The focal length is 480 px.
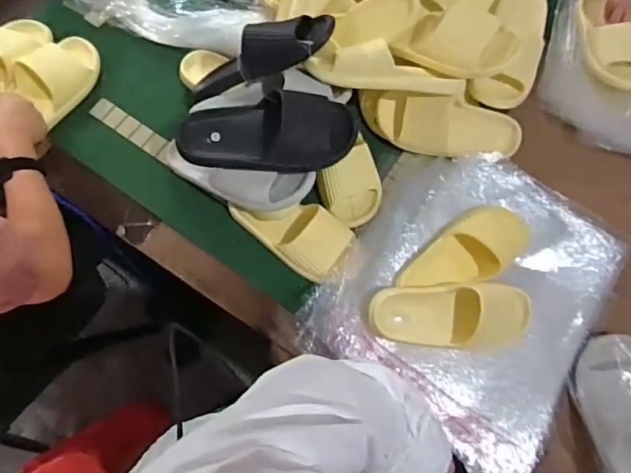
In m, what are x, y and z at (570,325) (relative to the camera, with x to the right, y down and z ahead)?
(0.392, 0.139, 0.772)

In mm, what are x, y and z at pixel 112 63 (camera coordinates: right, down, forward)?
(-370, -314, 845)

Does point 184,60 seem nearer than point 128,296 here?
Yes

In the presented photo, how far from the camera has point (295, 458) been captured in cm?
24.2

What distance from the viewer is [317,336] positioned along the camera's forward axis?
729 millimetres

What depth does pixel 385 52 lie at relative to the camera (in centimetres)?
71.9

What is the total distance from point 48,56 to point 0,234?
1.152 feet

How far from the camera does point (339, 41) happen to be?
0.814m

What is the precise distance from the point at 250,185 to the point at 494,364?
0.461 meters

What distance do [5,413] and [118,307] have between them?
0.948 feet

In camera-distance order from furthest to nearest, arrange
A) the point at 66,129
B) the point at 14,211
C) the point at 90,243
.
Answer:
the point at 90,243, the point at 66,129, the point at 14,211

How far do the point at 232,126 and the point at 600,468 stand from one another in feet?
2.379

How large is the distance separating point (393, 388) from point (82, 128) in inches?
27.23

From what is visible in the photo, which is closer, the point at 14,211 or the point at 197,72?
the point at 14,211

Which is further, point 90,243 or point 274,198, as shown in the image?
point 90,243

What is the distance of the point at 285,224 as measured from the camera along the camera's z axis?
76.1cm

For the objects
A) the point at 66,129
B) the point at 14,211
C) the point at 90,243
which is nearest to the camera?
the point at 14,211

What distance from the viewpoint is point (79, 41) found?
0.822m

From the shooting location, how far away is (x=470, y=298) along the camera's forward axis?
0.716 metres

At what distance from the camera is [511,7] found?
2.794 feet

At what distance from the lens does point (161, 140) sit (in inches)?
32.25

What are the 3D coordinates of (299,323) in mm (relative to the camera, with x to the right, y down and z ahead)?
(-27, 130, 714)

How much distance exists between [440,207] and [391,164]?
11.3cm
